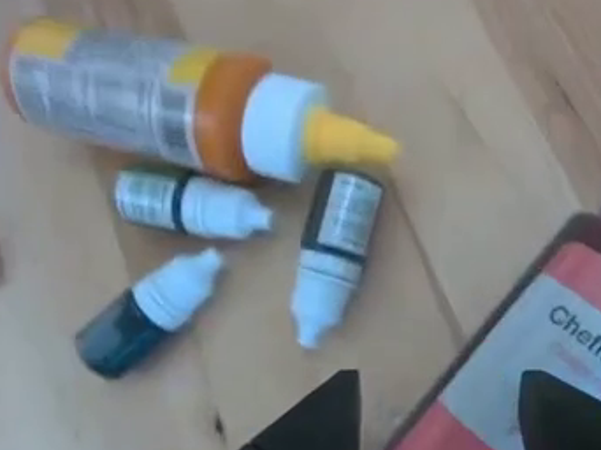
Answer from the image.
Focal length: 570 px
In the camera view, does sliding the orange bottle seen at column 183, row 104 away from the red food-coloring bottle seen at column 589, row 317 mean moving it right or left?
left
Splitting the image down the middle and listing items per half, on which half's list, left or right, does the red food-coloring bottle seen at column 589, row 317 appear?
right
